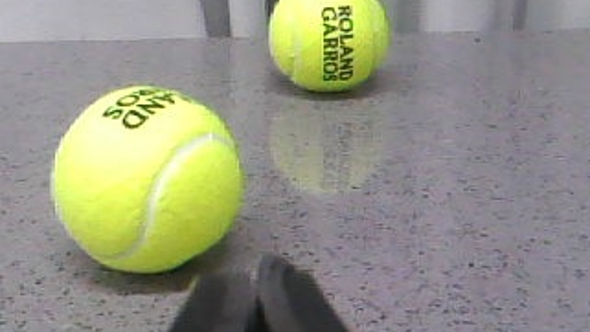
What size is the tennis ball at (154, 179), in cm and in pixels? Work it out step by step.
Real size ≈ 6.8 cm
Endpoints: (52, 179), (241, 179)
Apparent size = 241 − 52 = 189 px
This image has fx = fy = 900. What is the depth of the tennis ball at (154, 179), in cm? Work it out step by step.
Distance = focal length × real size ÷ apparent size = 900 × 6.8 ÷ 189 = 32.4 cm
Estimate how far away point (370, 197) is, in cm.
39.6
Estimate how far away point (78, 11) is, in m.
0.658
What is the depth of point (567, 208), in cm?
37.7
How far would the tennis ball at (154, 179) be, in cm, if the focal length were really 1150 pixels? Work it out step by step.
Distance = focal length × real size ÷ apparent size = 1150 × 6.8 ÷ 189 = 41.4 cm
